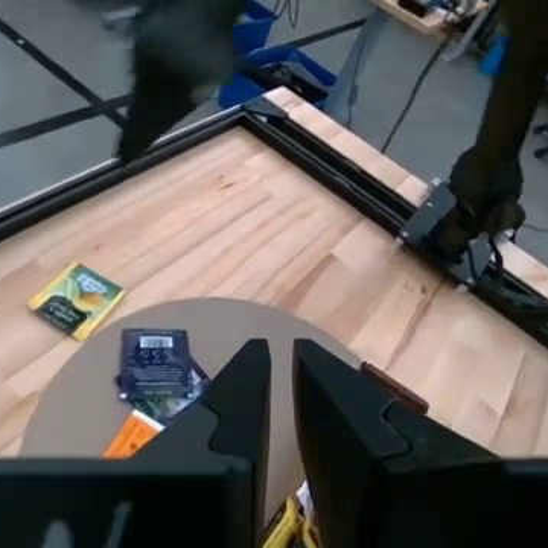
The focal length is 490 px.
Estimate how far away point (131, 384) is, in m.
0.445
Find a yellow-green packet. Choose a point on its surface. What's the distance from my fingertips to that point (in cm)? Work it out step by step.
Where the fingertips would meet: pixel (282, 364), depth ≈ 11.0 cm
Yellow-green packet: pixel (78, 297), depth ≈ 48.9 cm
Forward = object depth - fingertip depth = 48.9 - 11.0 = 37.9 cm
Right of the fingertips ≈ -16.7 cm
Down from the fingertips ≈ 0.0 cm
Total distance = sqrt(forward^2 + right^2 + down^2) = sqrt(37.9^2 + (-16.7)^2 + 0.0^2) = 41.4 cm
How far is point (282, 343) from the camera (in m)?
0.533
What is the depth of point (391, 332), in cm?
59.6
